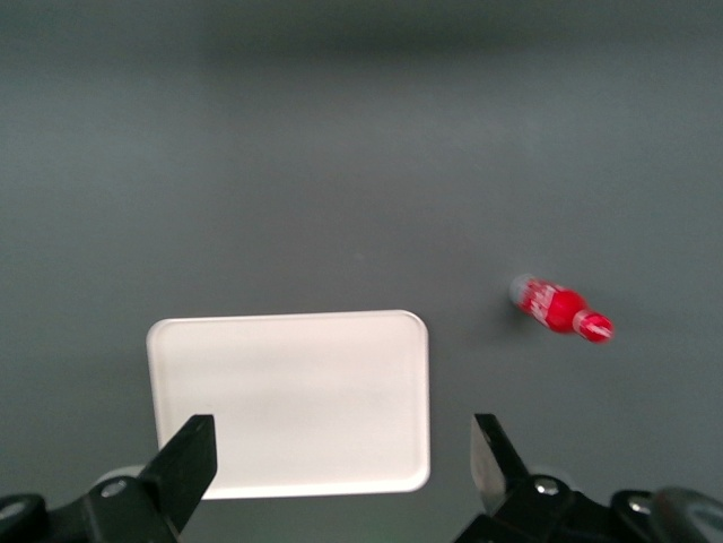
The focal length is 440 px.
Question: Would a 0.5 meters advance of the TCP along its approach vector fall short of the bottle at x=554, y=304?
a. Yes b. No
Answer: b

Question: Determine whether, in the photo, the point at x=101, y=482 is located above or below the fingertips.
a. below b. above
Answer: a

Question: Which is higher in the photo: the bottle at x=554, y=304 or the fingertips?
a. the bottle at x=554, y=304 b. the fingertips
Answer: a

